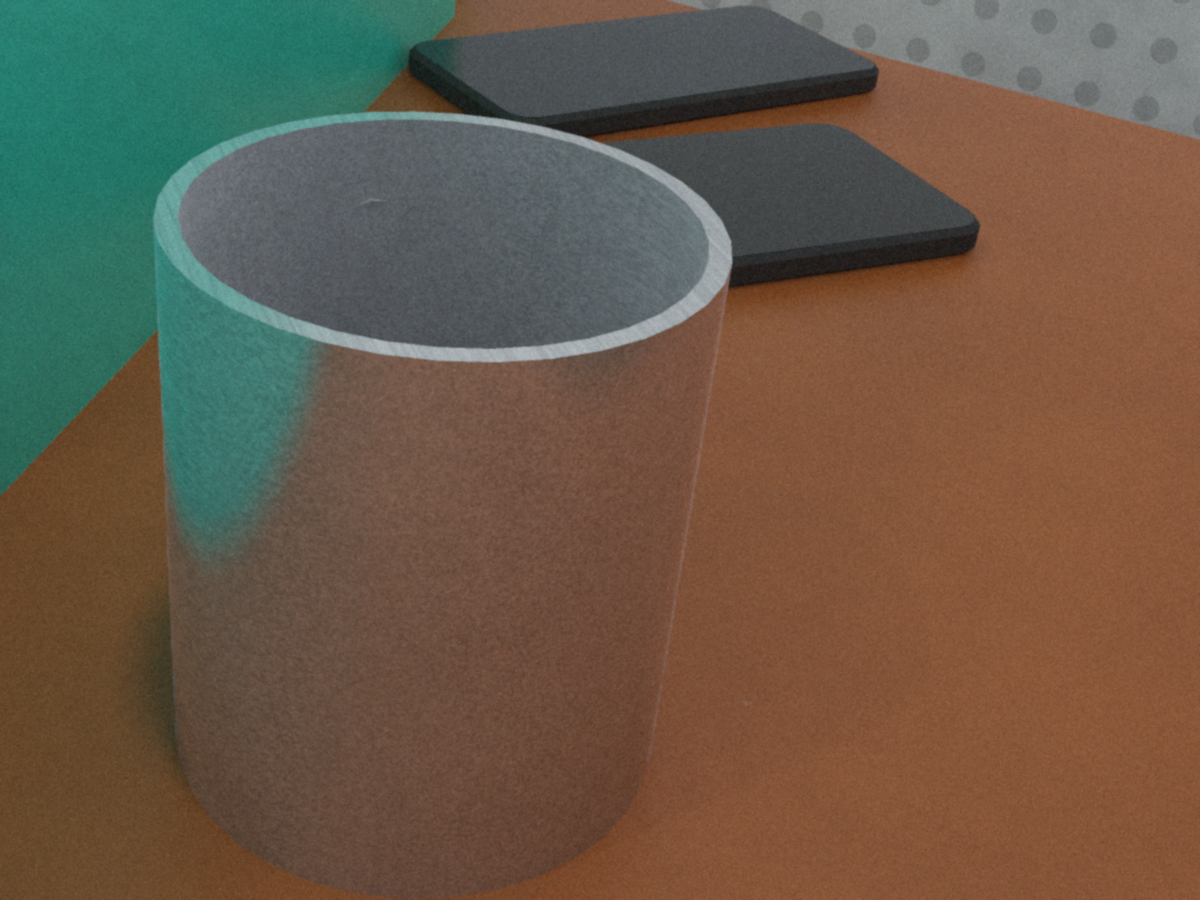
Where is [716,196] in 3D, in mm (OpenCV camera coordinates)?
(31, -67, 430)

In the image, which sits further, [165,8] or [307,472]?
[165,8]

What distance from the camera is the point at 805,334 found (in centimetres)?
38.8

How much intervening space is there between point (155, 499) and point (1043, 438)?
0.616ft

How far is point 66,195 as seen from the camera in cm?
30.2

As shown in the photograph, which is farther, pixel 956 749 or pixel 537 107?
pixel 537 107

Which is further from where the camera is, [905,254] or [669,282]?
[905,254]

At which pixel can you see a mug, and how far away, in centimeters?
(427,498), 19.4 centimeters

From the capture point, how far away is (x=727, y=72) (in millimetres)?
513

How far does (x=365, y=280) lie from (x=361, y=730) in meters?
0.076

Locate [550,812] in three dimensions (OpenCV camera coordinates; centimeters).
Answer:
(-0.7, 5.1, 23.0)

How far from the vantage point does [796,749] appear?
26.5cm

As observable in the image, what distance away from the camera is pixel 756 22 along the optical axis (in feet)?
1.835

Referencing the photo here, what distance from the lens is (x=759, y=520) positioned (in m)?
0.320

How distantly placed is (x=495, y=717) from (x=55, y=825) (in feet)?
0.229

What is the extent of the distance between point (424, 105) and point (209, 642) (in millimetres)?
293

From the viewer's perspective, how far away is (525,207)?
0.822 feet

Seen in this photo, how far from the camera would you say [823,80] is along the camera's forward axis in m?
0.520
